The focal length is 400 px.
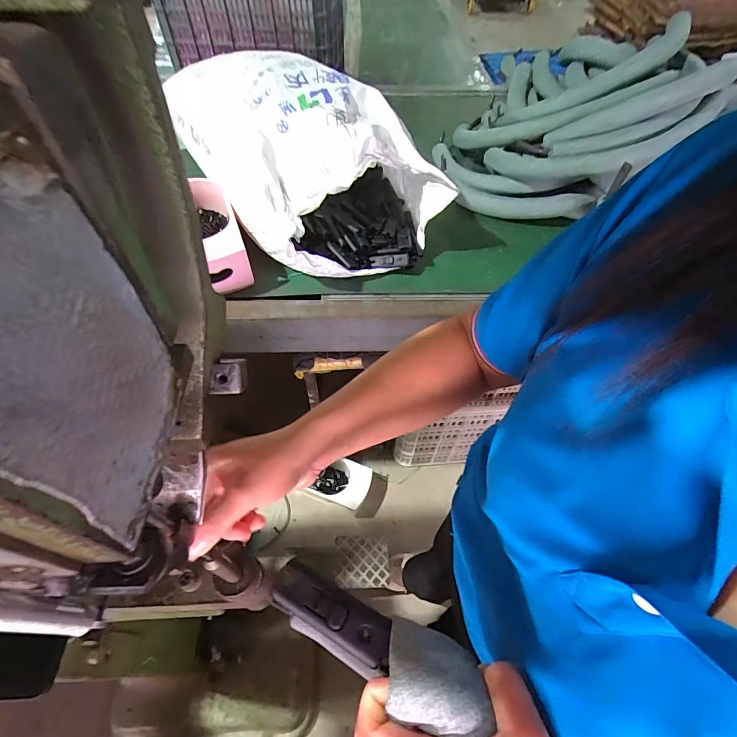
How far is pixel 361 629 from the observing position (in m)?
0.247

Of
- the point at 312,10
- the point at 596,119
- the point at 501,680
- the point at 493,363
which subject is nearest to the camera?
the point at 501,680

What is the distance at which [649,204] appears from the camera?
0.649 feet

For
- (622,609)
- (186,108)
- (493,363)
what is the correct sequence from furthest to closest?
(186,108) → (493,363) → (622,609)

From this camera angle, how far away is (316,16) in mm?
1754

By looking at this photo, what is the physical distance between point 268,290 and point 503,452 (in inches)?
25.62

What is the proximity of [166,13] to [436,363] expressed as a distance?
1.772 metres

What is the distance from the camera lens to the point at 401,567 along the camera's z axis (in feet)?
3.930

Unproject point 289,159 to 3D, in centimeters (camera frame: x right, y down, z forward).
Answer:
(-14.7, -39.0, 73.9)

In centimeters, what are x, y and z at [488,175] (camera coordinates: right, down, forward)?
(30.0, -48.4, 99.4)

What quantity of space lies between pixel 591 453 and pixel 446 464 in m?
1.242

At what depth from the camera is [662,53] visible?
33.90 inches

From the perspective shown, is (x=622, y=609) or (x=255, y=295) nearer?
(x=622, y=609)

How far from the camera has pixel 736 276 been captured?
158 millimetres

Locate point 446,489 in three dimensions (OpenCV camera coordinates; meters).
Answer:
(0.269, 0.420, 1.374)

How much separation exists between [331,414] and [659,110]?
951 millimetres

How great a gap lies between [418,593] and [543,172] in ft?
3.769

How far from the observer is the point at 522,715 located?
0.708 feet

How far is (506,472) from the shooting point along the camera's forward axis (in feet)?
0.840

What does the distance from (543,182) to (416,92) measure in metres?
1.310

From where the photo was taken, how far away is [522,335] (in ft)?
0.984

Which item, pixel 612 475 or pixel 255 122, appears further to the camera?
pixel 255 122

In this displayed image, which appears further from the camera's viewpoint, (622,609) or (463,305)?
(463,305)
